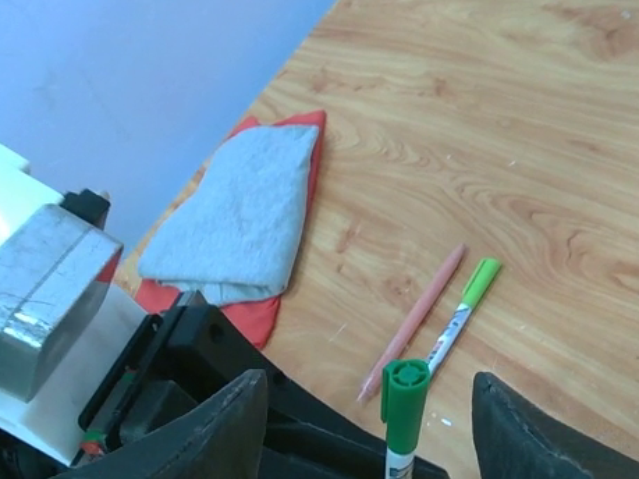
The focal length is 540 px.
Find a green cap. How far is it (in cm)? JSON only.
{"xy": [407, 378], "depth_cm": 15.6}
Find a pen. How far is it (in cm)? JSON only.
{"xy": [483, 273], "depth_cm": 39.7}
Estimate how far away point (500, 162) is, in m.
0.45
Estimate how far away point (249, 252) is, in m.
0.51
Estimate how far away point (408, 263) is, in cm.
45.3
